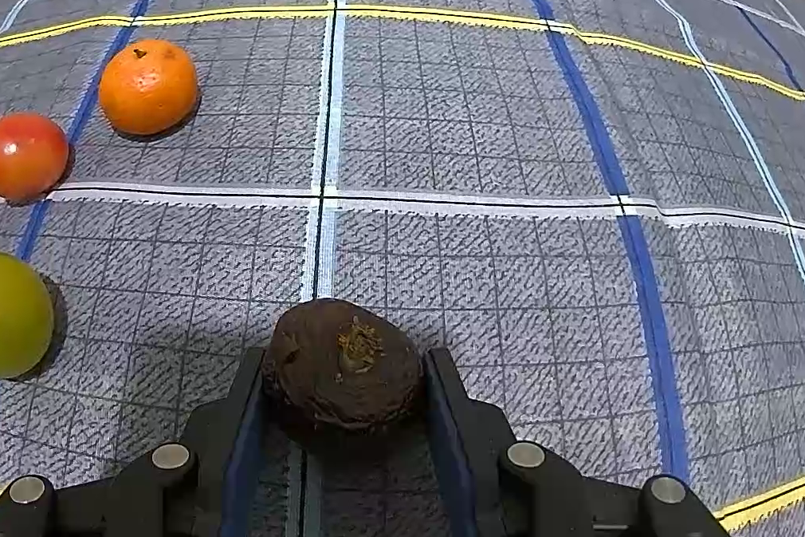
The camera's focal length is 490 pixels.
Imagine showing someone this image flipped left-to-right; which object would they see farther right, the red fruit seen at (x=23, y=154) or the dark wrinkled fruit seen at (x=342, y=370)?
the red fruit

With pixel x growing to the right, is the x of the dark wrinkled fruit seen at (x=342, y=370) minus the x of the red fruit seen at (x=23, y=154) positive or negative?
positive

